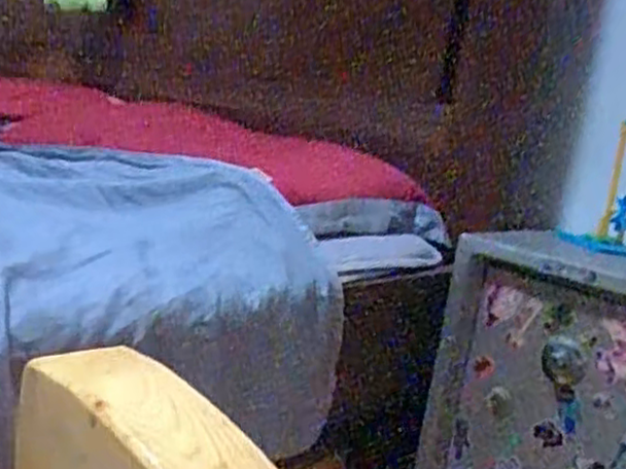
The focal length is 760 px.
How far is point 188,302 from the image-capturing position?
72.0 centimetres

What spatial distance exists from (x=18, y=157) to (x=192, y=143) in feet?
1.271

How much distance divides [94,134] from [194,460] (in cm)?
118.0

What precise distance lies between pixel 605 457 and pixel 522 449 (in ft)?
0.322

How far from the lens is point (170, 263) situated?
0.764 m

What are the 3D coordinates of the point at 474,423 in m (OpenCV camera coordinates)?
(0.207, 0.244, 0.995)

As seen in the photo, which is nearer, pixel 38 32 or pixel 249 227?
pixel 249 227

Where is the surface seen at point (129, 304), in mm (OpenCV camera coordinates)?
(-162, 62, 662)

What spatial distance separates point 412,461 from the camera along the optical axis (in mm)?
1030

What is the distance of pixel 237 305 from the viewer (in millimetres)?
757

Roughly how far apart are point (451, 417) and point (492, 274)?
0.655ft

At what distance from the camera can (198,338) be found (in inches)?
28.37

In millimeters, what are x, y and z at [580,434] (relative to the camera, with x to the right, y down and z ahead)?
(315, 237, 917)

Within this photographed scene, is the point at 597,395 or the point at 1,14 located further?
the point at 1,14

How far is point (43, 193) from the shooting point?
0.957 m

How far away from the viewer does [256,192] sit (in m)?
0.907

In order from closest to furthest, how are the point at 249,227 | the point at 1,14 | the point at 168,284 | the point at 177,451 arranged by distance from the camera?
the point at 177,451 < the point at 168,284 < the point at 249,227 < the point at 1,14

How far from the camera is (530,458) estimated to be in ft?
3.116

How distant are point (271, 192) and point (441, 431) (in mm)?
394

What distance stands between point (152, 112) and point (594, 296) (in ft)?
2.758

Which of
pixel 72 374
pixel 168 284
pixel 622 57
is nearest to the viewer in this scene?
pixel 72 374

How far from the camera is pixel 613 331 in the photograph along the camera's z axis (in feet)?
2.928

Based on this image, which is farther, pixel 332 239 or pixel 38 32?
pixel 38 32
